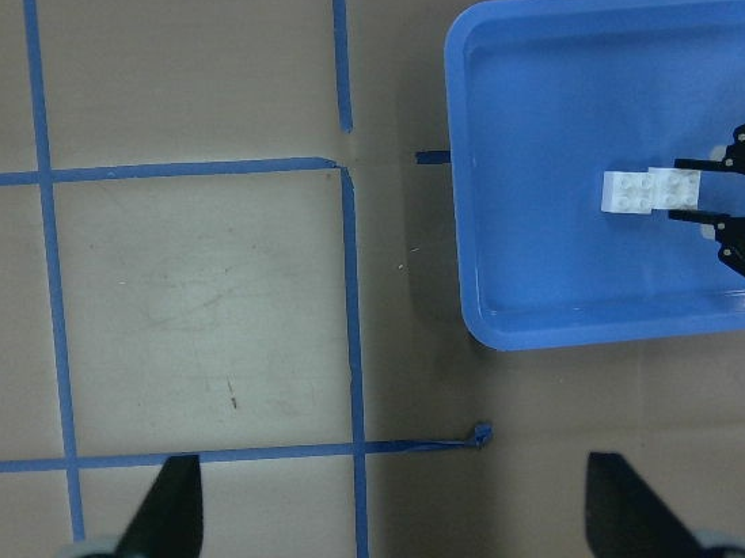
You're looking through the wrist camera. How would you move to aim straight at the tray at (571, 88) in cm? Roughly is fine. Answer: That's 17cm right and 14cm up.
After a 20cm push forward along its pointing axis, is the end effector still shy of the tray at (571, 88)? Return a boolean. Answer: true
